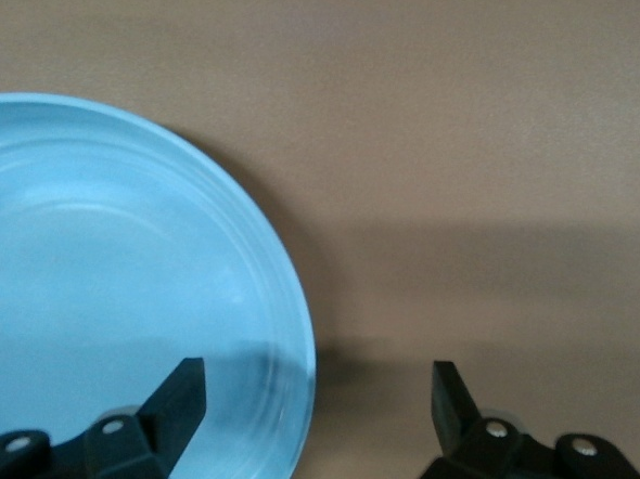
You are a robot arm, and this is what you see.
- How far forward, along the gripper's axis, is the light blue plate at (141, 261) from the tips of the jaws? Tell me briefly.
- Looks like 0.4 inches.
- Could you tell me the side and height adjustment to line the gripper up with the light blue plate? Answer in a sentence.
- Slide 2.9 inches left and 1.7 inches up.
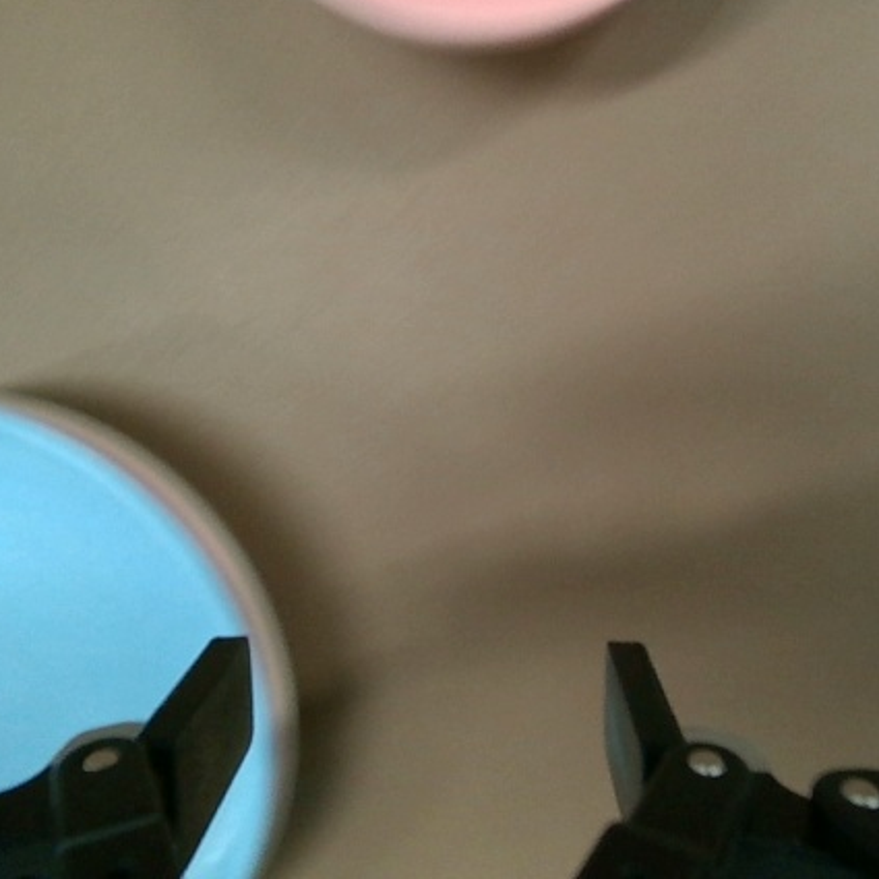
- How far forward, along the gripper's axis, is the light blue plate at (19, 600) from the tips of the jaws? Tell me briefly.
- Looks like 3.6 inches.
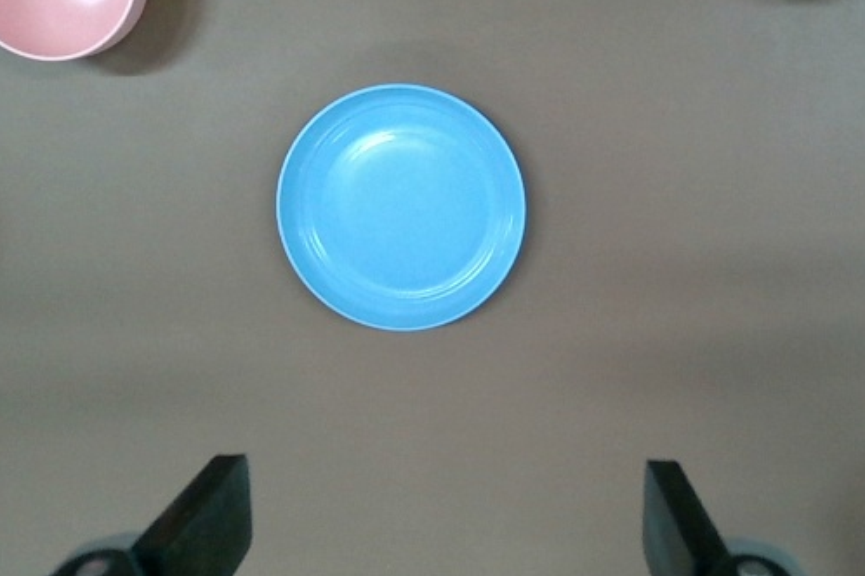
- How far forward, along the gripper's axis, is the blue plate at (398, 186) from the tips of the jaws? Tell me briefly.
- Looks like 15.6 inches.
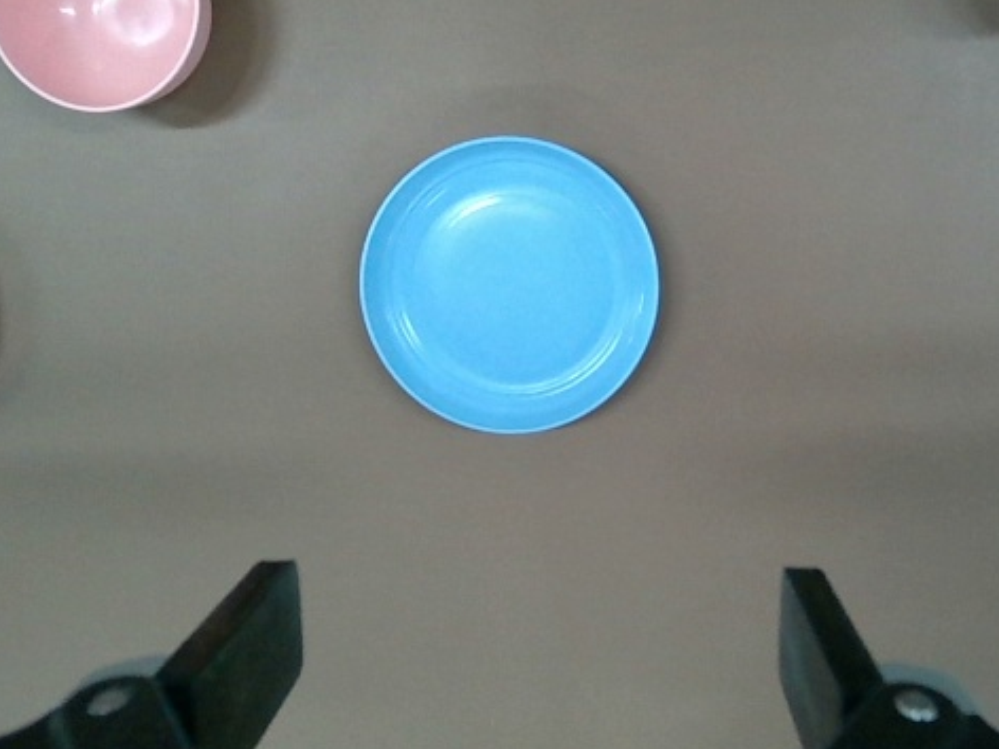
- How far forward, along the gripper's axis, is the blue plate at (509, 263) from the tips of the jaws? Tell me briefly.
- Looks like 15.8 inches.
